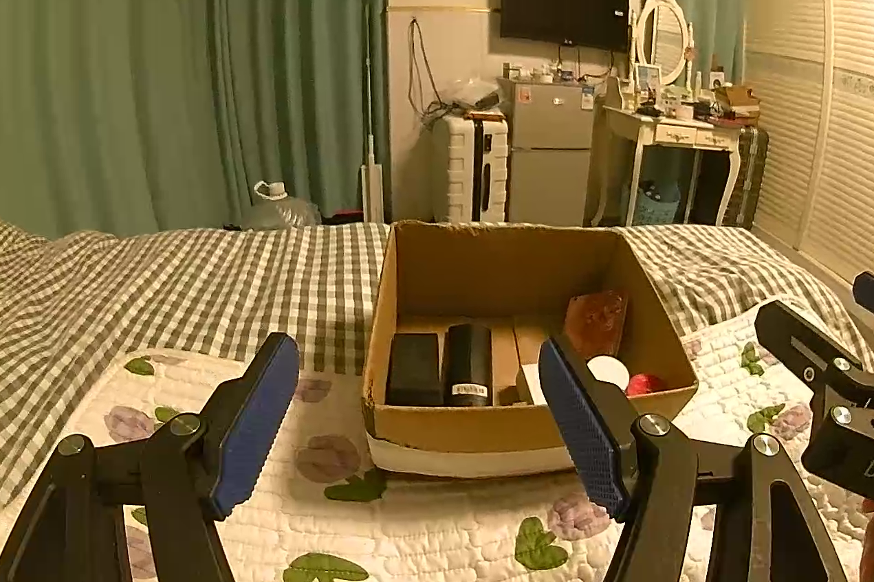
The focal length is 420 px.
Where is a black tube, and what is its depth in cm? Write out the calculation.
Position in the image: (467, 364)
Edges: (443, 365), (492, 365)
Size in the image = 492 - 443 = 49 px
Real size ≈ 4.0 cm
Depth = focal length · real size / size in the image = 420 · 4.0 / 49 = 34.3 cm
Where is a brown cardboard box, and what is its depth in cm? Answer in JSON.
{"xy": [406, 424], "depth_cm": 22.1}
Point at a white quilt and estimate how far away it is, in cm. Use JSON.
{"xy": [433, 552], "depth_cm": 21.8}
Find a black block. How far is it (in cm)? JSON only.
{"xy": [414, 370], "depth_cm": 31.8}
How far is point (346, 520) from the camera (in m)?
0.238
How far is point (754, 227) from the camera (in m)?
1.949
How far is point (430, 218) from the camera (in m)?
2.321
